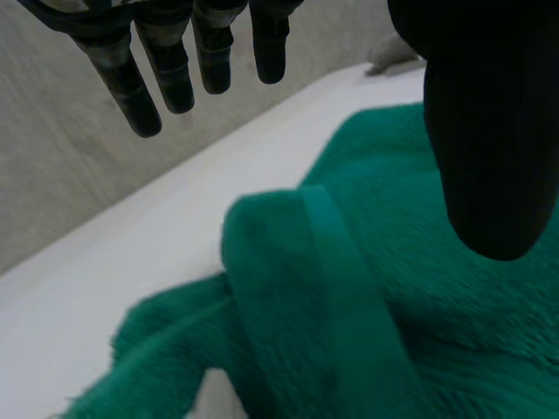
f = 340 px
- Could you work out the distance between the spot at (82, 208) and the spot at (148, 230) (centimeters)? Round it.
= 25
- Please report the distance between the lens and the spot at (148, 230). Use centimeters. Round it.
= 41
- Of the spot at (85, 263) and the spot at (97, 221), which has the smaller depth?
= spot at (85, 263)
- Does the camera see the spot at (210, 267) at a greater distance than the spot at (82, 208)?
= nope
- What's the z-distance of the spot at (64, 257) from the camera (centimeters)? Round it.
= 45
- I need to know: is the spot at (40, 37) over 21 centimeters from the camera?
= yep
